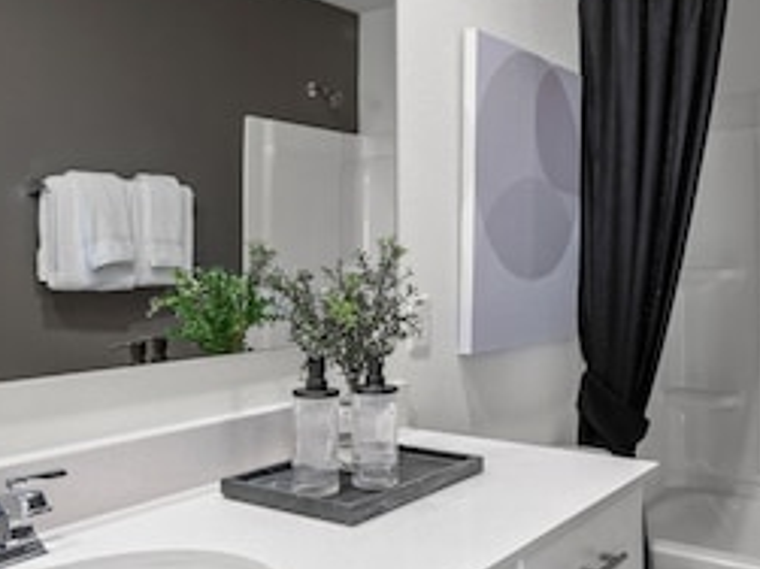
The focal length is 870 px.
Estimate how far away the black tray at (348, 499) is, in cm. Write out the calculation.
Edges: (224, 497), (484, 461)
Actual size ≈ 39.9 cm
Size in the image = √((484 - 224)² + (497 - 461)²) = 262 px
Depth = focal length · actual size / size in the image = 870 · 39.9 / 262 = 132.5 cm
